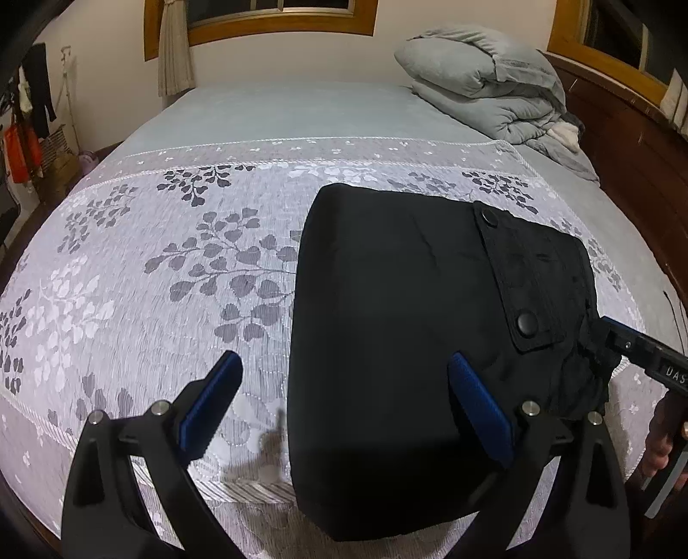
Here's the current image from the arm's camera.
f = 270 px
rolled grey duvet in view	Yes
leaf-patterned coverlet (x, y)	[151, 267]
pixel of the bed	[301, 112]
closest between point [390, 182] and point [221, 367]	Point [221, 367]
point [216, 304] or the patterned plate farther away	Not in this picture
